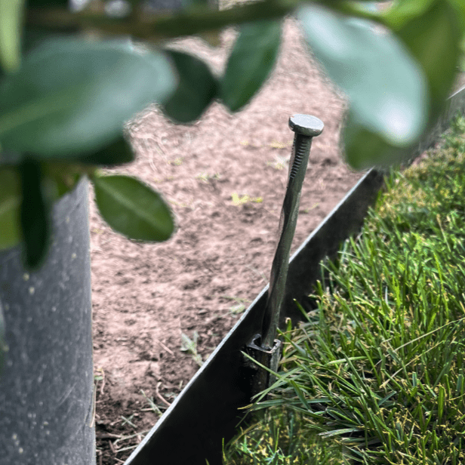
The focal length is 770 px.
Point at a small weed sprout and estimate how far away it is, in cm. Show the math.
Pixel: (191, 346)
Edge pixels: (183, 333), (200, 366)
Span in pixels = √((200 - 183)² + (366 - 333)²) = 37 px
Actual span ≈ 2.7 cm
Distance = focal length × actual span / span in pixels = 770 × 2.7 / 37 = 56.2 cm
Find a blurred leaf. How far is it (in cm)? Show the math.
Pixel: (369, 73)
Edge pixels: (310, 5), (420, 132)
Span in pixels = √((420 - 310)² + (132 - 5)²) = 168 px
Actual span ≈ 4.3 cm
Distance = focal length × actual span / span in pixels = 770 × 4.3 / 168 = 19.7 cm
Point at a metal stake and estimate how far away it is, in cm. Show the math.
Pixel: (280, 262)
Edge pixels: (255, 393), (307, 115)
Span in pixels = √((307 - 255)² + (393 - 115)²) = 283 px
Actual span ≈ 17.0 cm
Distance = focal length × actual span / span in pixels = 770 × 17.0 / 283 = 46.3 cm
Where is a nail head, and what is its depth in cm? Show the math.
Pixel: (306, 124)
Edge pixels: (289, 121), (322, 128)
Span in pixels = √((322 - 289)² + (128 - 121)²) = 34 px
Actual span ≈ 1.9 cm
Distance = focal length × actual span / span in pixels = 770 × 1.9 / 34 = 43.0 cm
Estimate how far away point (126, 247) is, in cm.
65.5
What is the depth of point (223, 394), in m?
0.463
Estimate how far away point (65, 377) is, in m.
0.325
